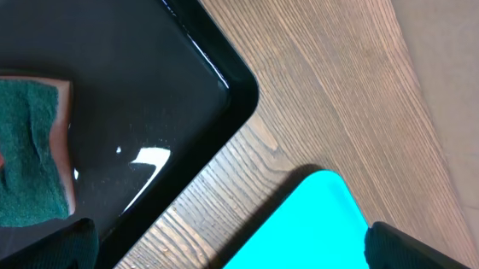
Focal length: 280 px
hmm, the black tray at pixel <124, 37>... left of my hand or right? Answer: Left.
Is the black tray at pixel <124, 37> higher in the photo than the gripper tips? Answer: Yes.
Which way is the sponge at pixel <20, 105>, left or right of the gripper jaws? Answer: Left.
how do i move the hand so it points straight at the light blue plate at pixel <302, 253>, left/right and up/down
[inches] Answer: 3.4 inches right; 7.9 inches down.
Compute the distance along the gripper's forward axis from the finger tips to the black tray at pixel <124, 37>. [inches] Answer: 5.9 inches.
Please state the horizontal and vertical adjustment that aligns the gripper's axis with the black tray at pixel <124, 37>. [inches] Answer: 3.2 inches left; 1.9 inches up.
